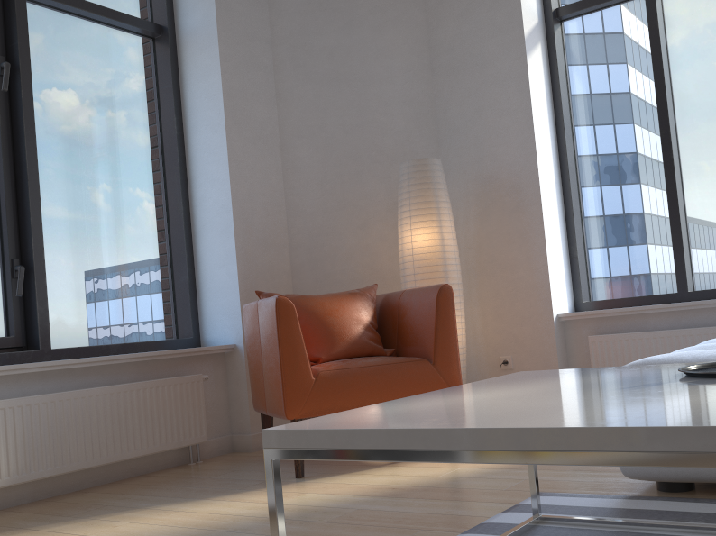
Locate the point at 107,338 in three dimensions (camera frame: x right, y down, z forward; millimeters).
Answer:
(-1331, 376, 4303)

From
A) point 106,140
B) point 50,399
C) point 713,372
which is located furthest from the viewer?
point 106,140

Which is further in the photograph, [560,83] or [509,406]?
[560,83]

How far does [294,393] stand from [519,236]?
75.7 inches

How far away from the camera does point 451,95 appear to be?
5000 mm

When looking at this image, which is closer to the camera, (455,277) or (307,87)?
(455,277)

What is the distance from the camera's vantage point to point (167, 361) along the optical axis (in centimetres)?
420

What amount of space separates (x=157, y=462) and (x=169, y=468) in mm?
73

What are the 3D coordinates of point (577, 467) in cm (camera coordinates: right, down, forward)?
(86, 78, 307)

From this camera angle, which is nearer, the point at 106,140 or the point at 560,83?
the point at 106,140

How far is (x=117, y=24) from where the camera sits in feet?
15.1

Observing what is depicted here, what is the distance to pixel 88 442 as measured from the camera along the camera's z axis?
365 cm

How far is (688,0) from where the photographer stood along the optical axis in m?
4.60

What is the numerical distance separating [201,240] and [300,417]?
160 centimetres

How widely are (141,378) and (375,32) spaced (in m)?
2.57

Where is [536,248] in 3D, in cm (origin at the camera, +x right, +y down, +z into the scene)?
(104, -12, 465)

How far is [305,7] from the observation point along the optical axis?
501 centimetres

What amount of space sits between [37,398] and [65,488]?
46 centimetres

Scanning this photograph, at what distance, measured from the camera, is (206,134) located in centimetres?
464

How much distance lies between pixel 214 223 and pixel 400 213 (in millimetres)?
1064

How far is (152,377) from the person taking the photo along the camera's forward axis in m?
4.11

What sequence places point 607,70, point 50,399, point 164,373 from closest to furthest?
point 50,399 → point 164,373 → point 607,70

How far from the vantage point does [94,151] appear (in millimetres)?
4390
